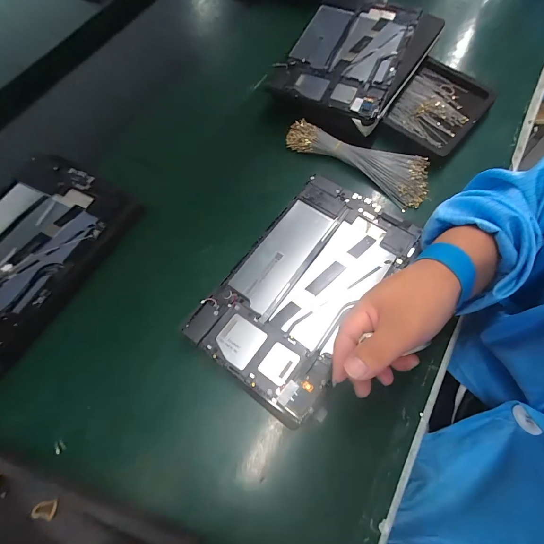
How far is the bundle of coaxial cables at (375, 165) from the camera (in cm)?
38.7
